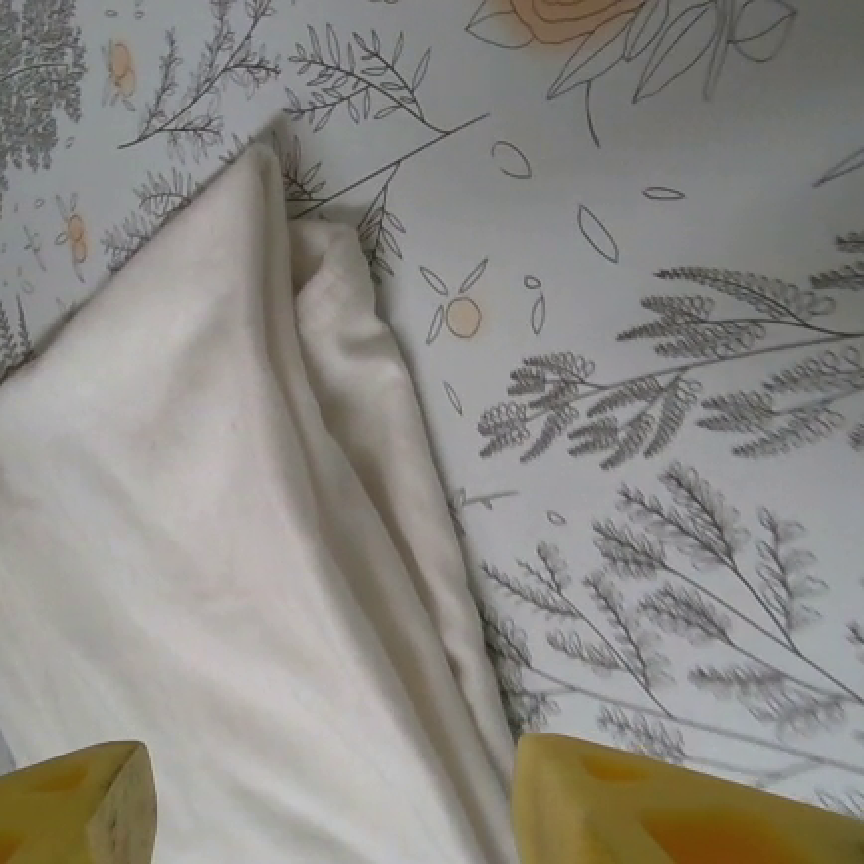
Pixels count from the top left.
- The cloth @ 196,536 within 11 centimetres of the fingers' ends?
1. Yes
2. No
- 2
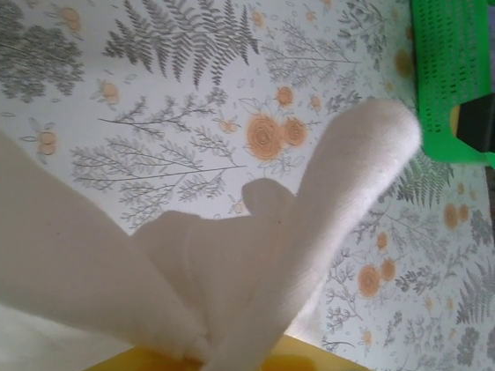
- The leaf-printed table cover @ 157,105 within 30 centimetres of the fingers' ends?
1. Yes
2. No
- 1
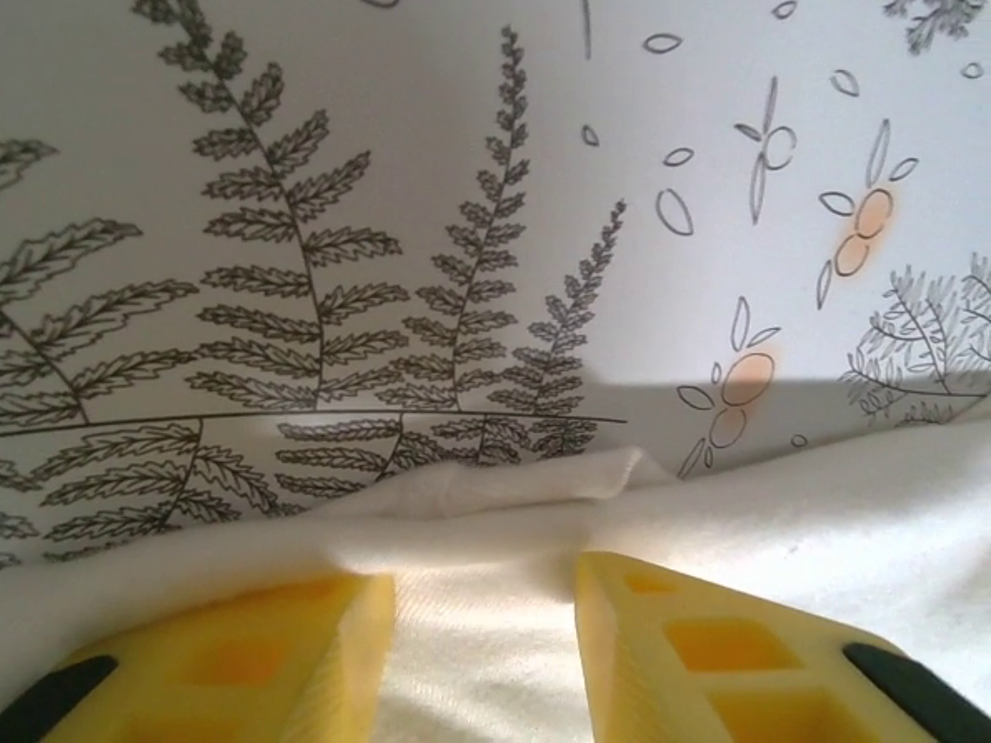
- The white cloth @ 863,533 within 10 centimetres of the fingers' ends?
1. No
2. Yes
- 2
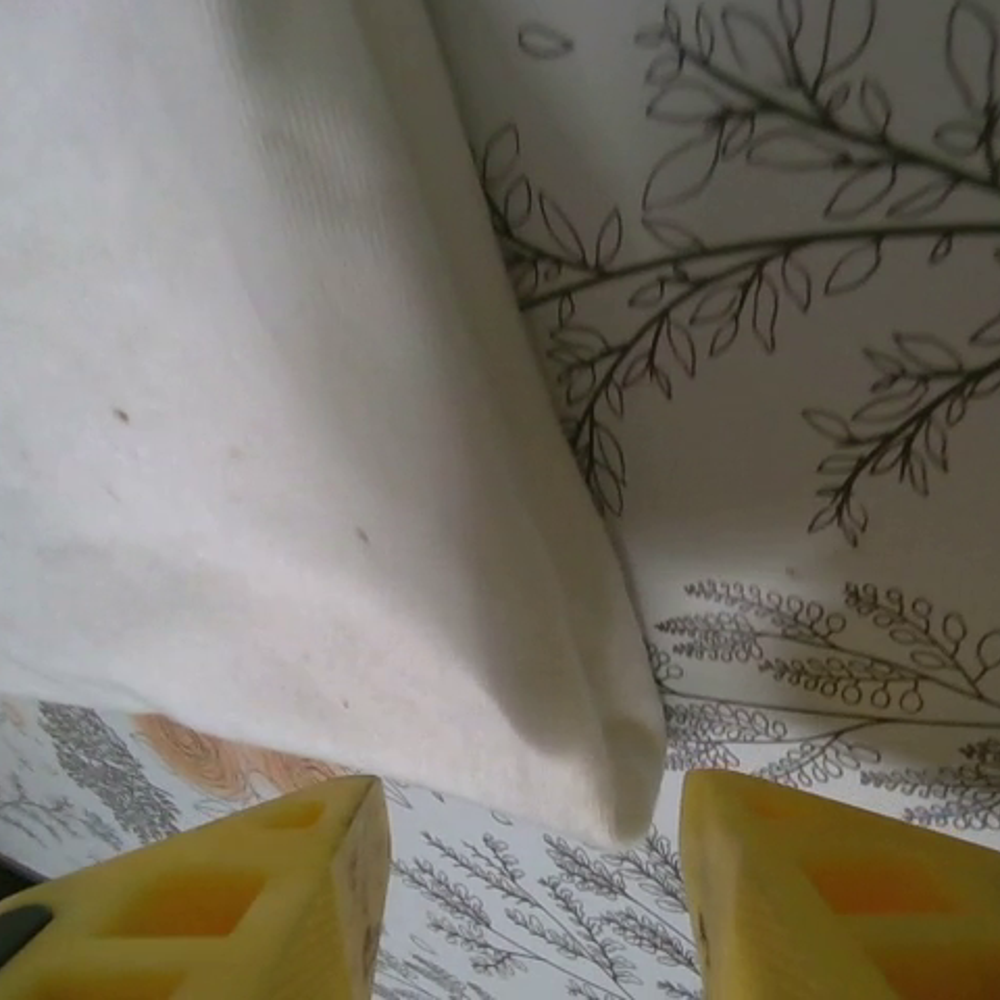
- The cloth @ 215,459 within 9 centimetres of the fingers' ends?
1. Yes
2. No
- 1
